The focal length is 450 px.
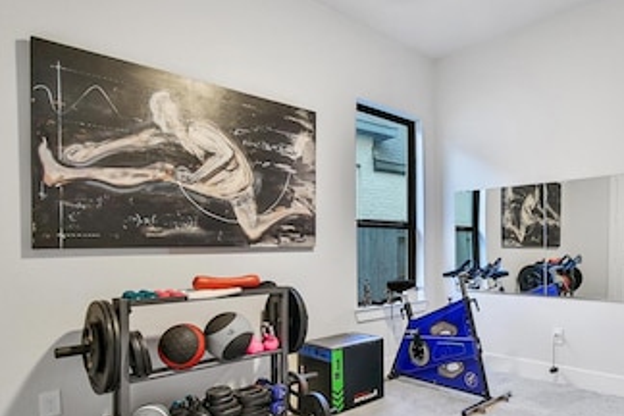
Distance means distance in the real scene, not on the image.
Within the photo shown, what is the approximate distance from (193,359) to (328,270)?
1.51 meters

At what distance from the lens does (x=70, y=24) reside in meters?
2.81

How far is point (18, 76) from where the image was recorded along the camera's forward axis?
2632 mm

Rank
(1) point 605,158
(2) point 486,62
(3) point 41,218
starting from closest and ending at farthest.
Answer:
(3) point 41,218, (1) point 605,158, (2) point 486,62

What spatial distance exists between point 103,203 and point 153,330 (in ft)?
2.54

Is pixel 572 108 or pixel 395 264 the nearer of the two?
pixel 572 108

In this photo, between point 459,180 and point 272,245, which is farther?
point 459,180

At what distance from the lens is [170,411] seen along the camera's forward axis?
103 inches

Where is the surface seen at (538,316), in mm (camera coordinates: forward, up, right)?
(3587, -956, 2000)

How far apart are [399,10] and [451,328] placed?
2.67 meters

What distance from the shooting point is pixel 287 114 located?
11.5ft

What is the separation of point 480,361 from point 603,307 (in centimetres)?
113

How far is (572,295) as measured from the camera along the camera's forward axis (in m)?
3.38

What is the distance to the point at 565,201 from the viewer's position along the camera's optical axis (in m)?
3.47

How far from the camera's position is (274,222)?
338 centimetres

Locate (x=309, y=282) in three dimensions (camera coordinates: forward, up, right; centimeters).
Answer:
(357, -60, 2)

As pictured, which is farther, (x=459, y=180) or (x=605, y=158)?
(x=459, y=180)

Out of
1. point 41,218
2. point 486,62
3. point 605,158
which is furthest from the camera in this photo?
point 486,62

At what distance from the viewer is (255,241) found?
3.28 metres

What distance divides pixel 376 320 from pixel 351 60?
7.46 feet

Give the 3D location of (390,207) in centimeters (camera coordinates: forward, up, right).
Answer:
(469, -1, 86)

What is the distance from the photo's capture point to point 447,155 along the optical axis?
4.53 meters

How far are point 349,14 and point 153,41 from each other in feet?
5.65
